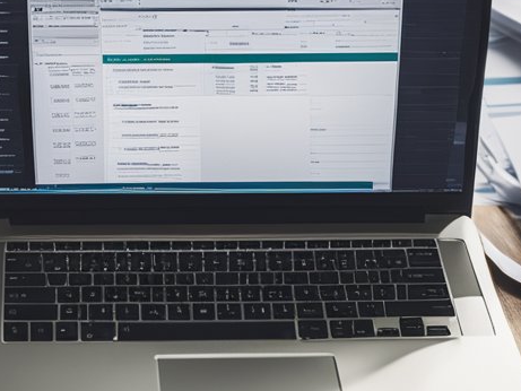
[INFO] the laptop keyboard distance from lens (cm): 106.9
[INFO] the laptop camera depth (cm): 110.0
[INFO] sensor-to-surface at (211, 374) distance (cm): 102.9
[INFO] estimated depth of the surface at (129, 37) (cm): 107.7
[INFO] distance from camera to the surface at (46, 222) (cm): 109.7
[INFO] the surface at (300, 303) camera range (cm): 106.3
